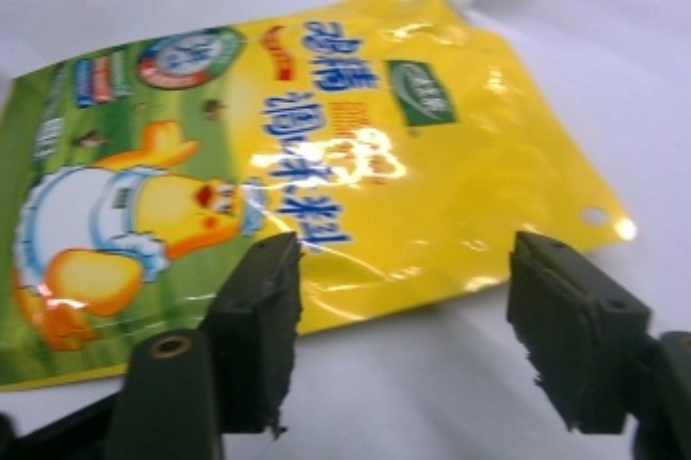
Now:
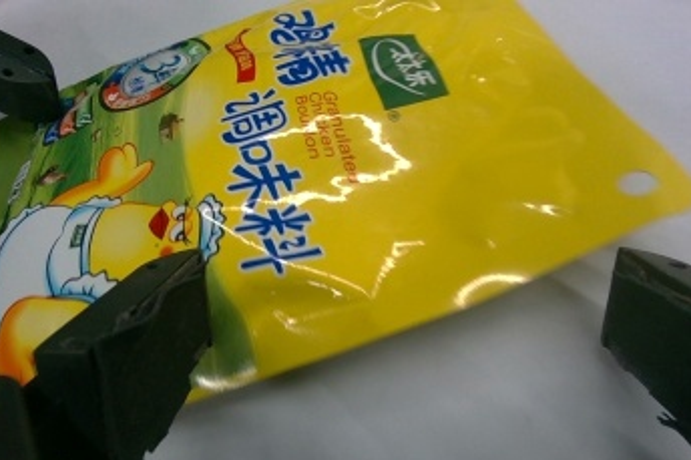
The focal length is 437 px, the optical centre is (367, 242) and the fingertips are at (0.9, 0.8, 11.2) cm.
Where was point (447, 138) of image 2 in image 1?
[454, 158]
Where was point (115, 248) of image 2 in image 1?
[161, 212]
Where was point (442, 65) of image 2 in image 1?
[454, 96]
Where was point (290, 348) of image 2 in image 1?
[321, 313]
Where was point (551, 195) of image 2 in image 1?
[531, 216]
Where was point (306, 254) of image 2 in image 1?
[336, 238]
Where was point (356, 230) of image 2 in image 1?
[378, 224]
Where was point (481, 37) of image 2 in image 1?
[484, 77]
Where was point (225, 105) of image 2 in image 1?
[265, 99]
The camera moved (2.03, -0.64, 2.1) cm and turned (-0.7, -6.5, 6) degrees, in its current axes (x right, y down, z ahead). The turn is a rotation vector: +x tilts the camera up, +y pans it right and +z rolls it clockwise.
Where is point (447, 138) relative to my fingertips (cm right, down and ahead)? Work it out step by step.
In image 1: (454, 158)
Lens distortion: small
Corrected for the turn = (454, 158) rotated by (0.7, 6.5, -6) degrees = (497, 138)
Parallax in x = 497 - 447 = 50 px
Pixels from centre = 497 - 367 = 130 px
Depth = (focal length * move right - pixels from centre * move ahead) / parallax = (437 * 2.03 - 130 * 2.1) / 50 = (887.11 - 273) / 50 = 614.11 / 50 = 12.3 cm
Right of the camera = (x - centre x) * depth / focal length = (447 - 367) * 12.3 / 437 = 2.3 cm
Down from the camera = (y - centre y) * depth / focal length = (138 - 242) * 12.3 / 437 = -2.9 cm
From the fingertips = (right, down, depth) - fingertips = (2.3, -2.9, 12.3) - (0.9, 0.8, 11.2) = (1.4, -3.7, 1.1) cm
Between the fingers? no
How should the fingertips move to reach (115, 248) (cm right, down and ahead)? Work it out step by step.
In image 1: (161, 212)
Lens distortion: small
Corrected for the turn = (161, 212) rotated by (0.7, 6.5, -6) degrees = (216, 226)
Parallax in x = 216 - 115 = 101 px
Pixels from centre = 216 - 367 = -151 px
Depth = (focal length * move right - pixels from centre * move ahead) / parallax = (437 * 2.03 - (-151) * 2.1) / 101 = (887.11 - (-317.1)) / 101 = 1204.21 / 101 = 11.9 cm
Right of the camera = (x - centre x) * depth / focal length = (115 - 367) * 11.9 / 437 = -6.9 cm
Down from the camera = (y - centre y) * depth / focal length = (248 - 242) * 11.9 / 437 = 0.2 cm
From the fingertips = (right, down, depth) - fingertips = (-6.9, 0.2, 11.9) - (0.9, 0.8, 11.2) = (-7.8, -0.6, 0.7) cm
Between the fingers? no
